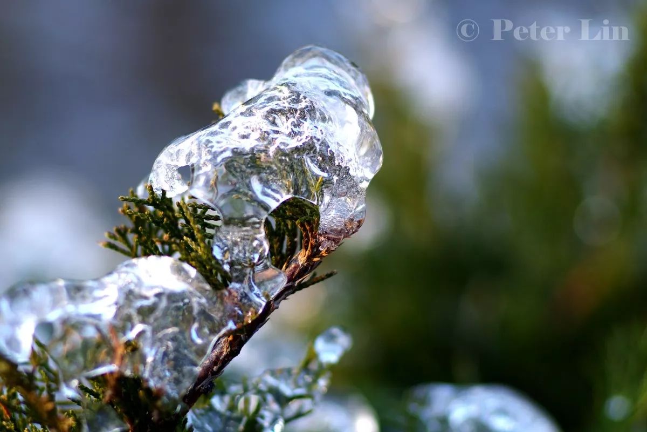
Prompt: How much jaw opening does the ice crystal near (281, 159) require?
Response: Approx. 3.6 cm

